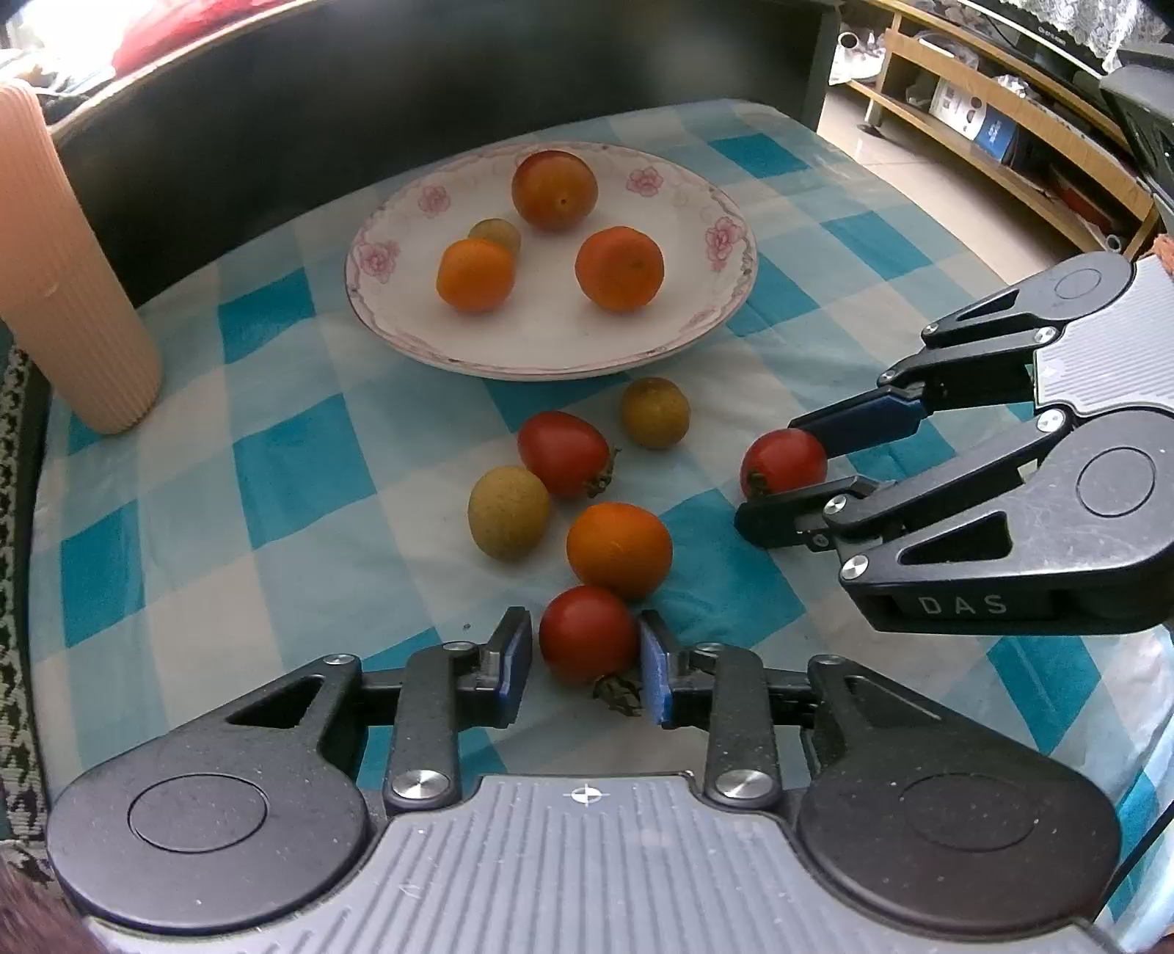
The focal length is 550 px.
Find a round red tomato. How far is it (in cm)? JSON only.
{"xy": [588, 641], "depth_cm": 14.2}
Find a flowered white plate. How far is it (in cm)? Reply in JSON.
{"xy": [548, 332], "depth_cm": 22.3}
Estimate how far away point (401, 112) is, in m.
0.26
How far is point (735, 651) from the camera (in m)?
0.11
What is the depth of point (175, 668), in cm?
15.3
